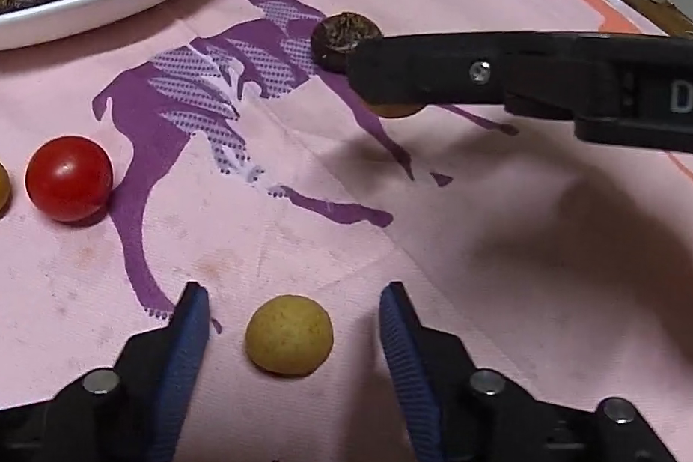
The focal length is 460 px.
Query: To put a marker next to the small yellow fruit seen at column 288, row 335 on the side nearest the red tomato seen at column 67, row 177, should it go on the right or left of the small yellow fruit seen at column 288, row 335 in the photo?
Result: Left.
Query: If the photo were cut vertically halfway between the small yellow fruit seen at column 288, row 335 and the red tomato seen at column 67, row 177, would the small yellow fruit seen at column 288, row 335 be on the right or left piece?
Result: Right.
